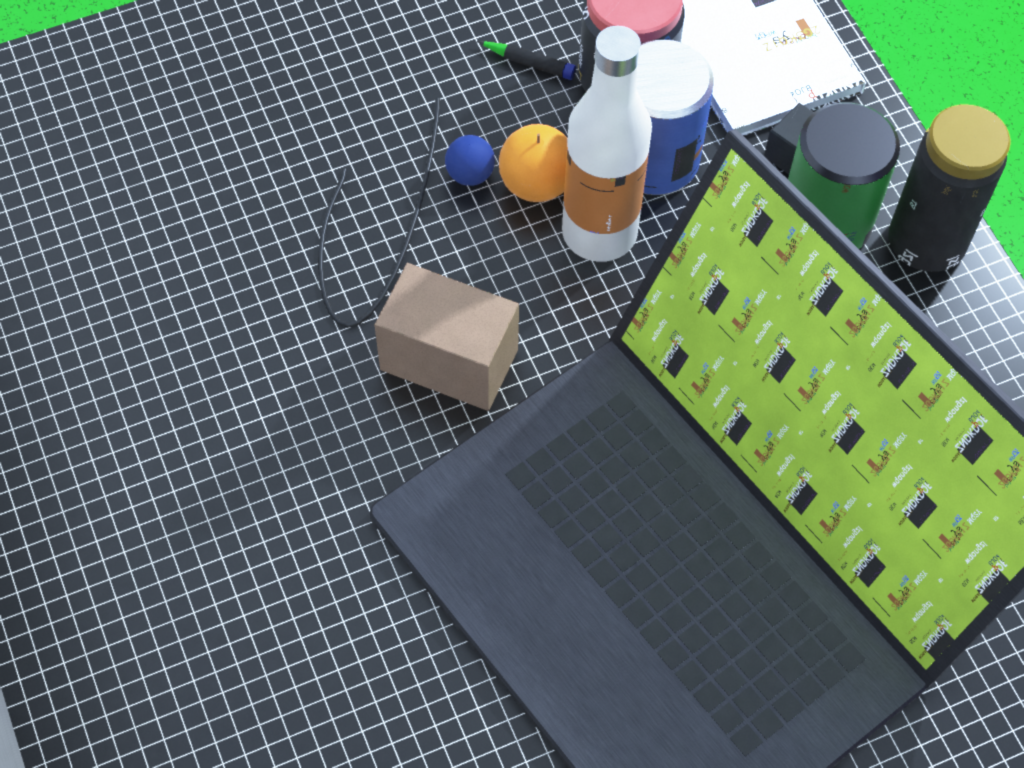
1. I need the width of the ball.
0.04 m.
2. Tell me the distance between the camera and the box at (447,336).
1.24 m.
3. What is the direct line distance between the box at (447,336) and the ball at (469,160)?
0.18 m.
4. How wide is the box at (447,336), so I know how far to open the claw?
0.11 m.
